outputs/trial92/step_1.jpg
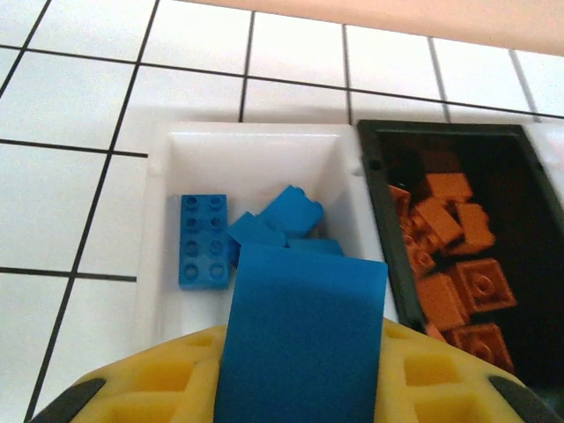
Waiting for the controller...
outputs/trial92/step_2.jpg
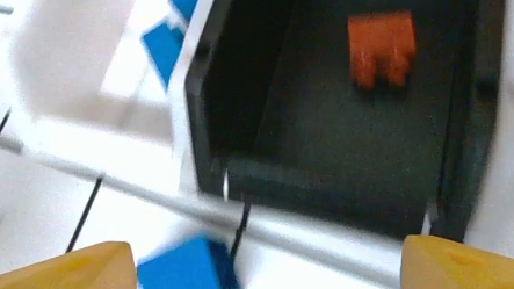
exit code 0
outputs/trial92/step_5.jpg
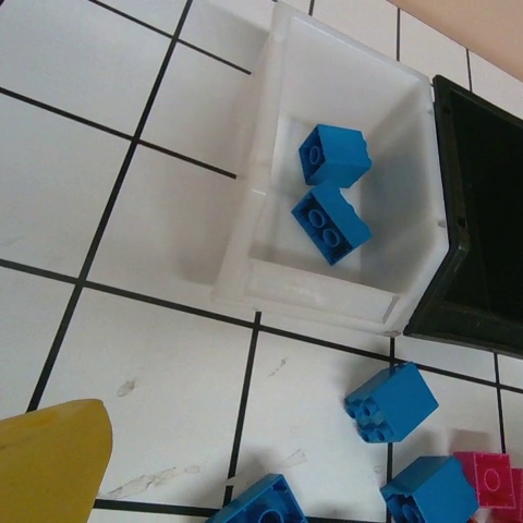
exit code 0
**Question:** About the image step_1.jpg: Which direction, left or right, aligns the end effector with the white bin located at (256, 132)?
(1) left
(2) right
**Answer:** (1) left

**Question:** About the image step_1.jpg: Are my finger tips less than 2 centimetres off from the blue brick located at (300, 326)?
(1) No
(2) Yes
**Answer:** (1) No

